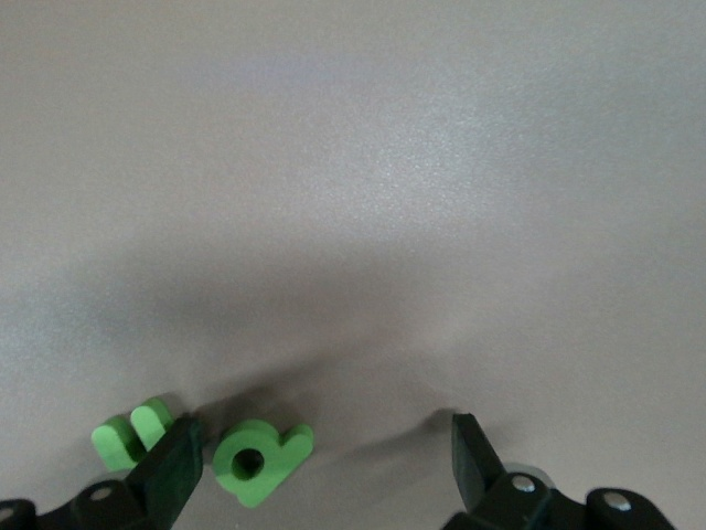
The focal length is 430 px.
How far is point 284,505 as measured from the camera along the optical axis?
0.154 meters

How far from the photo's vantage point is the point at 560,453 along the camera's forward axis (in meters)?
0.156

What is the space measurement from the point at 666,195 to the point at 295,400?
0.489 ft

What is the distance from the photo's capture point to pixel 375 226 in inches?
5.76

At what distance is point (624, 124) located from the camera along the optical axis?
14.5cm

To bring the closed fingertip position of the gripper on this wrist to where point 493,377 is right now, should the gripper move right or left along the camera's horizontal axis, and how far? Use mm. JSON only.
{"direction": "right", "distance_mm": 60}

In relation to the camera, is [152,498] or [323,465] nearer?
[152,498]

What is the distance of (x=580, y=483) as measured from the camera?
15.7 centimetres

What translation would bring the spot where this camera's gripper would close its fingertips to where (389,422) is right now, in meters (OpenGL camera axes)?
(0.023, 0.004, 0.011)

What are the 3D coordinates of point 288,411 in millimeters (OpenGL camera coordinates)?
(-24, -51, -151)

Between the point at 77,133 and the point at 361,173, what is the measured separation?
3.73 inches

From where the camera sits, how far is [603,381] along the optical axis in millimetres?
154

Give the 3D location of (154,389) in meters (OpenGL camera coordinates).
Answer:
(-0.070, -0.043, -0.149)

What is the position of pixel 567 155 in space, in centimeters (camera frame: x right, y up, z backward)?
(7.3, 3.8, -14.6)

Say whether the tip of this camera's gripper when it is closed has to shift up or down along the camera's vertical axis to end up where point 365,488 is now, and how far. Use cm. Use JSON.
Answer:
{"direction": "down", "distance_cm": 2.1}

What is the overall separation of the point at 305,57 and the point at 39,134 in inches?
3.59

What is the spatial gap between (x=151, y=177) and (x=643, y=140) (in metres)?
0.168

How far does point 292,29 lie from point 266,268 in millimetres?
80

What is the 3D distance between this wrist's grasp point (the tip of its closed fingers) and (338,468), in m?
0.017

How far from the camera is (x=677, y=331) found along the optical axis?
0.153 m

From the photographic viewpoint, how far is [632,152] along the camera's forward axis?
5.77 inches

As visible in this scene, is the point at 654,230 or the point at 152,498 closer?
the point at 152,498

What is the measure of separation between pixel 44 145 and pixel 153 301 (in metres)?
0.062

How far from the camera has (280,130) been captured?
0.467 ft
